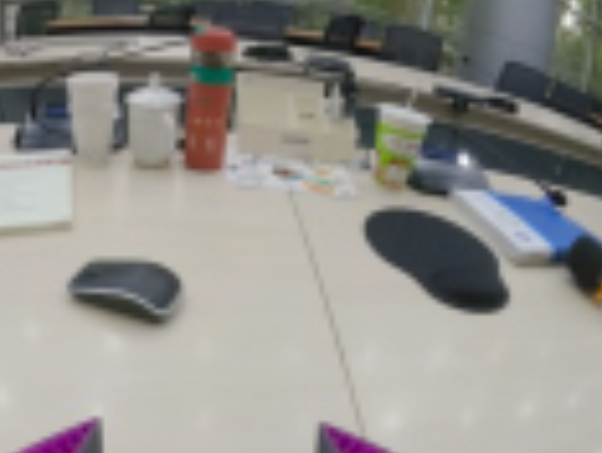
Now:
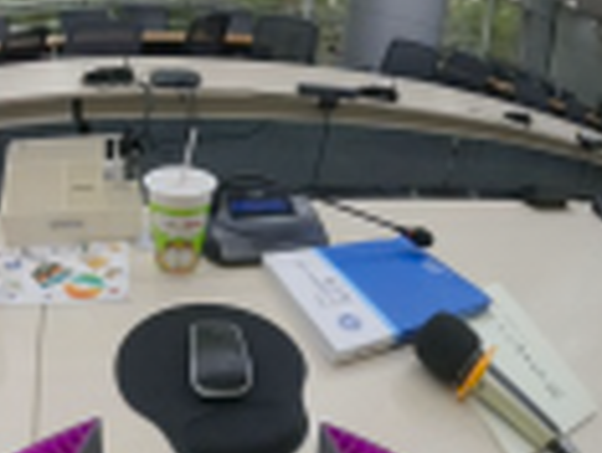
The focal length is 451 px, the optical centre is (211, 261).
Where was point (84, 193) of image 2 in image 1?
[308, 120]
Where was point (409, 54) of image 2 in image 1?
[521, 77]
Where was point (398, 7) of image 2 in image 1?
[512, 31]
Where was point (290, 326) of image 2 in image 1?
[481, 233]
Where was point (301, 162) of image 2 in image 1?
hidden
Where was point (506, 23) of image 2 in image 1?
out of view
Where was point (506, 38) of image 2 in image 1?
out of view
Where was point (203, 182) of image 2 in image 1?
[421, 117]
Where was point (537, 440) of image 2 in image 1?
out of view
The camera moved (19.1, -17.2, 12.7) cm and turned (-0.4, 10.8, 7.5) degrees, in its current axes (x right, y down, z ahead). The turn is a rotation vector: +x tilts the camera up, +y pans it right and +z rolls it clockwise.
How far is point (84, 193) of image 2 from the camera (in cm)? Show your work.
In image 1: (308, 120)
Lens distortion: too large to triangulate
Depth by eye ≈ 68.1 cm
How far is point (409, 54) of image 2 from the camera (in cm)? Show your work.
In image 1: (521, 77)
Lens distortion: too large to triangulate
Depth by eye ≈ 318.5 cm
